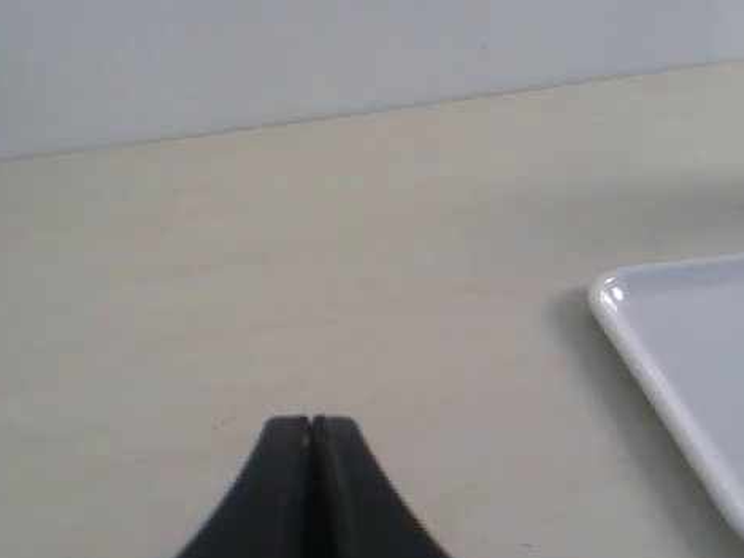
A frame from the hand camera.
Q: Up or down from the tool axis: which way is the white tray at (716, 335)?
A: down
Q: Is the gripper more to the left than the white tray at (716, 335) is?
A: yep
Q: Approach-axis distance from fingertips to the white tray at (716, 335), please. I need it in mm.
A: 246 mm
